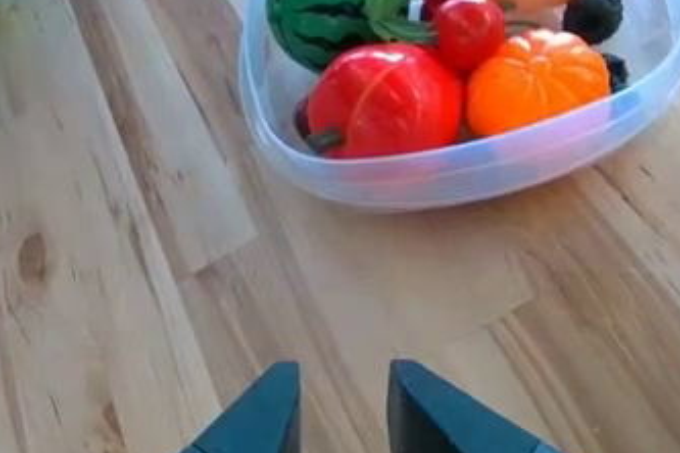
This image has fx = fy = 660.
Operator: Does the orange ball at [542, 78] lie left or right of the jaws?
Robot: right
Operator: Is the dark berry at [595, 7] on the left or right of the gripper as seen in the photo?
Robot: right
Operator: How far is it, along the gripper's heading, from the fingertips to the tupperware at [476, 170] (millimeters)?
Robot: 153
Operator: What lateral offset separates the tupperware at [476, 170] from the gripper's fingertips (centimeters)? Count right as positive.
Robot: +6.1
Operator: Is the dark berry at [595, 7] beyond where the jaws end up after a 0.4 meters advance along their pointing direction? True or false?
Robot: False.
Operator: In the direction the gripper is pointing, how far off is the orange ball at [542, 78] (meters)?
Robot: 0.170
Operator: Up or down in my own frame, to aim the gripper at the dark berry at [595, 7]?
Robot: up
